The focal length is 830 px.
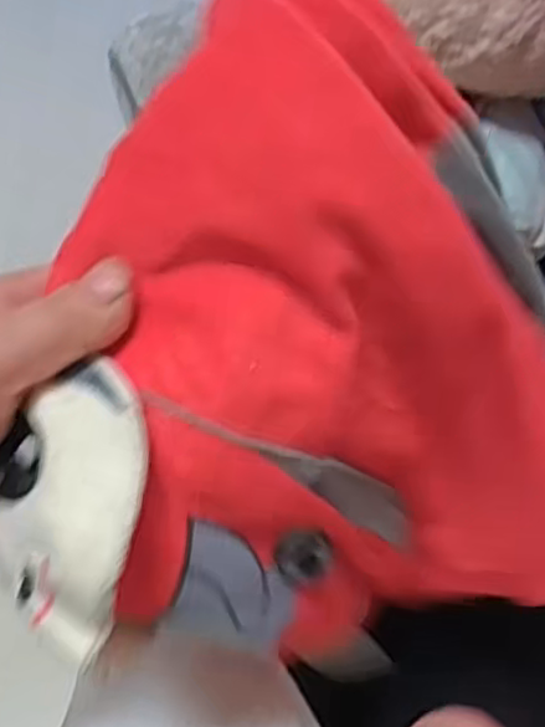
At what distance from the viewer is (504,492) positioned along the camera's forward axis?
0.32m

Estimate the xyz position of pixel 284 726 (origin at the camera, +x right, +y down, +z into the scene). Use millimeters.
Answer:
(6, 173, 375)

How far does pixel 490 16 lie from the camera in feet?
1.67

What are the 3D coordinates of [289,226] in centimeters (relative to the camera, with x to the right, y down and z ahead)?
(0.5, -3.9, 25.2)

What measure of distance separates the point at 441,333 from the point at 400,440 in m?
0.04

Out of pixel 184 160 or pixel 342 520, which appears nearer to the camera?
pixel 184 160

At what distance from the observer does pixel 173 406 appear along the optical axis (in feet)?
0.84

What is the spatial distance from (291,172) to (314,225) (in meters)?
0.02

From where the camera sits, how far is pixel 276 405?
0.26 m

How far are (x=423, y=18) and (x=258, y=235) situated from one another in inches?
12.04

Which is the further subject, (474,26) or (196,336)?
(474,26)

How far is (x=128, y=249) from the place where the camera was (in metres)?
0.26

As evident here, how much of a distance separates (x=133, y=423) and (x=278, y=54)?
0.362 ft

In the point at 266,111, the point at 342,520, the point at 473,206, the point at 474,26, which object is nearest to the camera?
the point at 266,111

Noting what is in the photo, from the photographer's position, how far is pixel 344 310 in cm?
26.2

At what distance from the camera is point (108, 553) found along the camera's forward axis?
0.748 ft

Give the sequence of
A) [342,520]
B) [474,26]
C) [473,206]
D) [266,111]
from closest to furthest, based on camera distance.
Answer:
[266,111]
[473,206]
[342,520]
[474,26]

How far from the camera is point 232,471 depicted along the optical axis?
264mm

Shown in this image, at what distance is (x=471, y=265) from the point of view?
262 millimetres

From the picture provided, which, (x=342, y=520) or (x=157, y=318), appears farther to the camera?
(x=342, y=520)

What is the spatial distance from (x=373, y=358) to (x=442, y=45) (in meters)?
0.30

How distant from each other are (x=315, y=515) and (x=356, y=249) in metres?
0.09

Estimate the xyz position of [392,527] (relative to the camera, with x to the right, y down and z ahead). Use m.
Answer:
(0.048, 0.065, 0.326)
